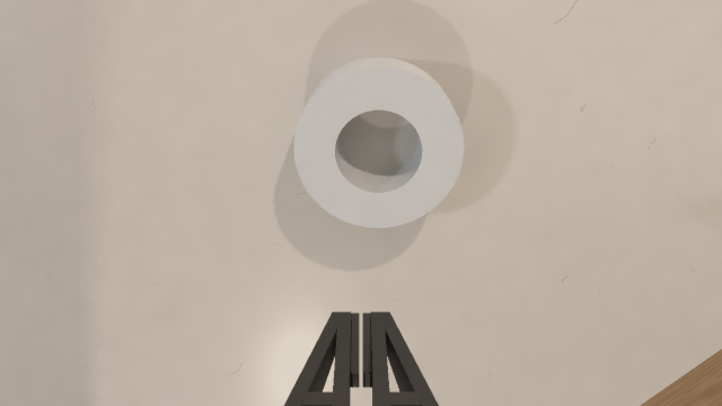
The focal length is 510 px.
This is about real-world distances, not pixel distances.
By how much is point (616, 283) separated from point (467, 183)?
0.283 feet

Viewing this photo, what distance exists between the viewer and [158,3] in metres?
0.186

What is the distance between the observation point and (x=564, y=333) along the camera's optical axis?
9.62 inches

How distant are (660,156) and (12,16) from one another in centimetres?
25.4

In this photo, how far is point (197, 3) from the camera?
7.30 inches

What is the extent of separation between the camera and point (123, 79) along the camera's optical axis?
7.78 inches

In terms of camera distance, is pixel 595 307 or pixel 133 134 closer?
pixel 133 134

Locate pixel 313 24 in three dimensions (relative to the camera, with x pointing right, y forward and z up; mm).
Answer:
(-18, 187, 65)

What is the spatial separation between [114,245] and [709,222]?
259 mm

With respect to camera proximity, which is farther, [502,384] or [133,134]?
[502,384]

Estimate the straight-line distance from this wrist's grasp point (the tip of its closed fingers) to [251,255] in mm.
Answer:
120

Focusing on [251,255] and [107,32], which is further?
[251,255]

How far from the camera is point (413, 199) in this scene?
0.641 ft

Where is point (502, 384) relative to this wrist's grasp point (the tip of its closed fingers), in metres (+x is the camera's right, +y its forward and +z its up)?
(0.071, 0.138, -0.064)

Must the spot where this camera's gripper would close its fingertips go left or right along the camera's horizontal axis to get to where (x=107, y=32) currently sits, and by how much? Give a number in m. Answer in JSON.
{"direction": "left", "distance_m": 0.094}

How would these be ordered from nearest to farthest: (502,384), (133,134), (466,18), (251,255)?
1. (466,18)
2. (133,134)
3. (251,255)
4. (502,384)

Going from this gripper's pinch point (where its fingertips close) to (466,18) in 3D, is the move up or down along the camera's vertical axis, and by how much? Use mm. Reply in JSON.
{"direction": "up", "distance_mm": 94}

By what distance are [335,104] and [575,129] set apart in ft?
0.315

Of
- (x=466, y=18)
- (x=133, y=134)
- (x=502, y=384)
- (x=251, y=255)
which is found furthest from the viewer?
(x=502, y=384)

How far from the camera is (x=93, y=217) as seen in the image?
22.3cm

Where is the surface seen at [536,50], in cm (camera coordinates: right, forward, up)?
(6.5, 19.0, 5.6)

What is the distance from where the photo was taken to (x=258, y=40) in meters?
0.190

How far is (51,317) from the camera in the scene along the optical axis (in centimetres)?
24.7

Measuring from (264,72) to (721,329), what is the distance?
0.238 metres

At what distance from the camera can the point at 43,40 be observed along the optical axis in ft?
0.630

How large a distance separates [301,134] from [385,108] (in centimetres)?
3.2

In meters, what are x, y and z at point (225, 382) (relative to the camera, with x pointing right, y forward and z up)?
(-0.070, 0.263, -0.092)
